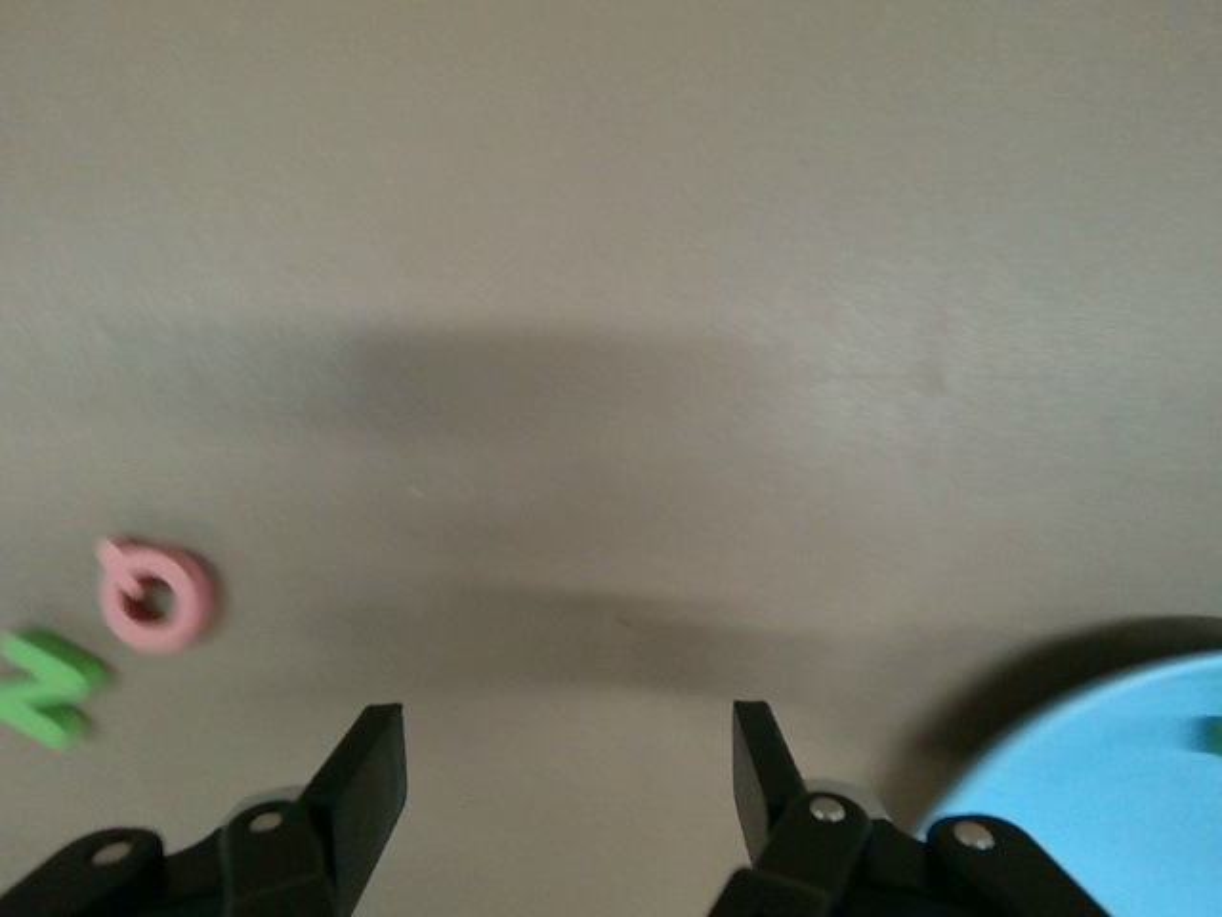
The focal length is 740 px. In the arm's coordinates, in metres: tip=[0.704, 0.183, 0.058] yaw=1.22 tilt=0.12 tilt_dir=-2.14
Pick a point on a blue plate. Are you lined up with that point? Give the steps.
Blue plate: pixel (1116, 791)
Spot straight below the gripper: (601, 640)
Offset right in the picture ~ 0.148 m
Offset up in the picture ~ -0.042 m
Picture right, in the arm's axes = (cos(yaw), sin(yaw)) = (cos(1.22), sin(1.22)) = (0.344, 0.939)
Picture up, in the arm's axes = (-sin(yaw), cos(yaw)) = (-0.939, 0.344)
Move = offset right * picture right + offset up * picture up = 0.148 * (0.344, 0.939) + (-0.042) * (-0.939, 0.344) = (0.090, 0.125) m
New position = tip + move = (0.704, 0.183) + (0.090, 0.125) = (0.794, 0.308) m
Length of the move = sqrt(0.090**2 + 0.125**2) = 0.154 m
Lined up (within 0.02 m)? 0.154 >= 0.02, so no
